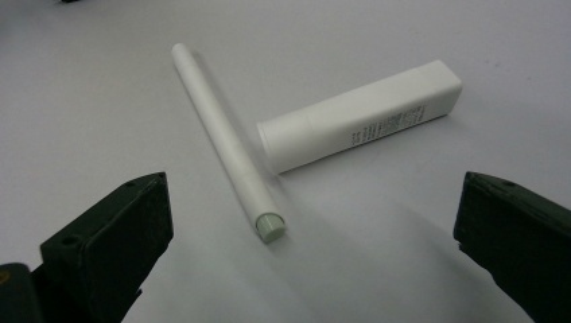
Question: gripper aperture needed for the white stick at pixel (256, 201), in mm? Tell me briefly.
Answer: Approximately 11mm.

